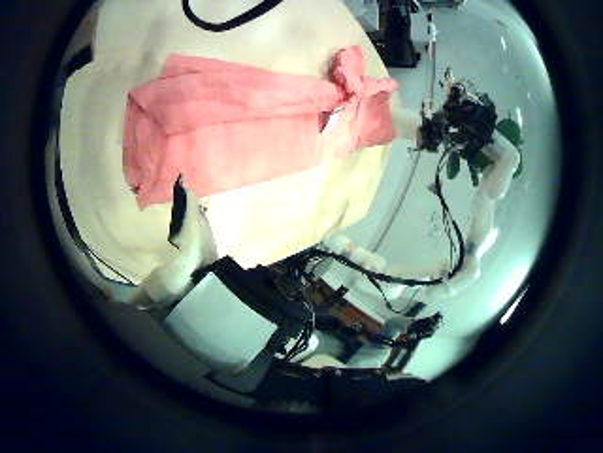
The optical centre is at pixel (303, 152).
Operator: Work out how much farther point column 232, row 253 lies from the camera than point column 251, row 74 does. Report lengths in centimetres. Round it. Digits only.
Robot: 9
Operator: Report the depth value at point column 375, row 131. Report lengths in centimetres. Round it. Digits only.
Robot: 40
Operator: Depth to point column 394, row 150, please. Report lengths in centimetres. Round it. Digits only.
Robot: 115
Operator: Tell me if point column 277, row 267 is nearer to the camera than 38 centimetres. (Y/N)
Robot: N
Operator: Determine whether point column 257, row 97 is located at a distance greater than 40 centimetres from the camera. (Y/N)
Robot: N
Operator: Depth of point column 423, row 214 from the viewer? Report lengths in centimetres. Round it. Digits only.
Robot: 92
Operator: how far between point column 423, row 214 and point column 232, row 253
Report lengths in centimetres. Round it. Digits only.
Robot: 138
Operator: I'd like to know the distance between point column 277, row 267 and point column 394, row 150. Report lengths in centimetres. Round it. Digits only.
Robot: 124
